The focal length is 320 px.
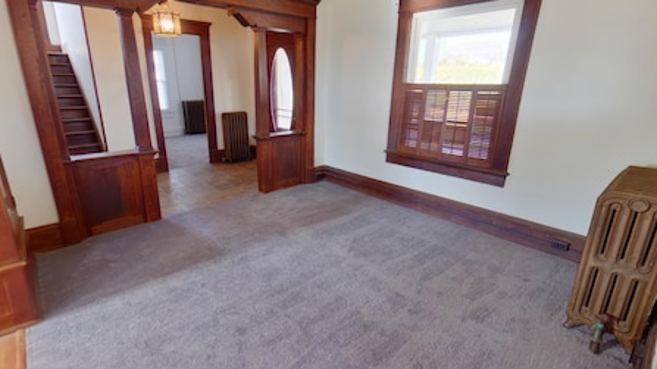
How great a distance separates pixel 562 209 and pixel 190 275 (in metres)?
3.10

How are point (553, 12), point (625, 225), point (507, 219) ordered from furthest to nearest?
point (507, 219)
point (553, 12)
point (625, 225)

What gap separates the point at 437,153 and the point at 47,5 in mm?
6470

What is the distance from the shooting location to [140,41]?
4.59 m

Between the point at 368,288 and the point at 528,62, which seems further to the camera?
the point at 528,62

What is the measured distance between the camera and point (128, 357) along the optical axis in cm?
164

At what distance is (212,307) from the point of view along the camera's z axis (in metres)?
2.06

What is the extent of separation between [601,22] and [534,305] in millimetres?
2063

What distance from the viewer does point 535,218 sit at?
3.07 meters

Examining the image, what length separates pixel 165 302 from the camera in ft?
6.84

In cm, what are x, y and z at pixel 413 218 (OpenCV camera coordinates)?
(90, 37, 363)

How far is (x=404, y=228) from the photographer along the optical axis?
11.0 feet

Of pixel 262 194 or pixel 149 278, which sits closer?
pixel 149 278

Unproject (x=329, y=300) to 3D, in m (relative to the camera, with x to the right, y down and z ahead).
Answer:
(-0.01, 0.79, 2.21)

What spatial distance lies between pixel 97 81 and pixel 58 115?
5.57 ft

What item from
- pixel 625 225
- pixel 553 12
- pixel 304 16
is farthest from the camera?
pixel 304 16

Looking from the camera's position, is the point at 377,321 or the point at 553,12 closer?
the point at 377,321

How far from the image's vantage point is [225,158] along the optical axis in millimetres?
5852

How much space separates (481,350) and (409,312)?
0.43 metres

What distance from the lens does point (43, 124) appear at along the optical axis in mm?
2410

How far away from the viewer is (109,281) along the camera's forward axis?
226 cm

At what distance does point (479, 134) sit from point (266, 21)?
262 cm

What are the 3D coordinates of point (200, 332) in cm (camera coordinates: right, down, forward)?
(-76, 87, 185)
